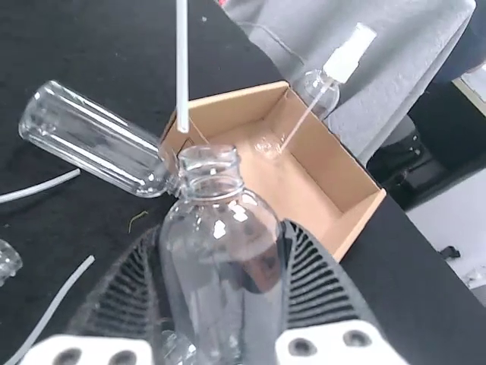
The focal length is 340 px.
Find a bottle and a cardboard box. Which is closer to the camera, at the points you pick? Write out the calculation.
Bottle: at (222, 250), depth ≈ 10.1 cm
Cardboard box: at (316, 186), depth ≈ 37.1 cm
Comparison: 10.1 < 37.1
Answer: bottle
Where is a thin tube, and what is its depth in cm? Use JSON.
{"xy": [80, 273], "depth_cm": 19.7}
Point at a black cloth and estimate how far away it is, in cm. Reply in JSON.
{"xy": [108, 49], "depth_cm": 32.1}
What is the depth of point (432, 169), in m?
1.411
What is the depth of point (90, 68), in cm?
29.5
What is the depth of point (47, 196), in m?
0.211
